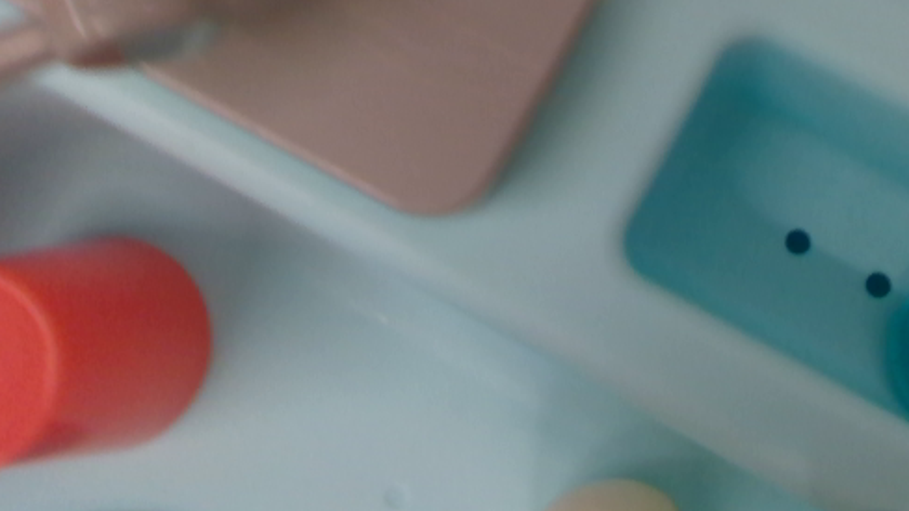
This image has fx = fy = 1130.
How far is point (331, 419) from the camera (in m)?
0.219
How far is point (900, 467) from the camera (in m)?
0.160
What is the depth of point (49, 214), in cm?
21.7
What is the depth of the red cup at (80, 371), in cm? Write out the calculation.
Physical size ≈ 3.3 cm
Edge pixels: (60, 248), (94, 448)
Size in the image = √((94 - 60)² + (448 - 248)²) = 203 px
Distance from the camera = focal length × physical size / size in the image = 1130 × 3.3 / 203 = 18.4 cm
